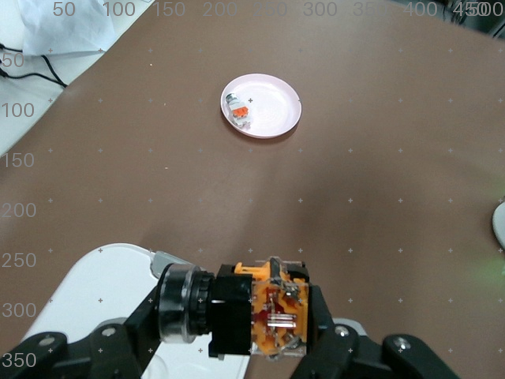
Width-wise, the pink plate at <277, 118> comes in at 185 millimetres.
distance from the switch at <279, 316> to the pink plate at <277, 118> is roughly 611 millimetres
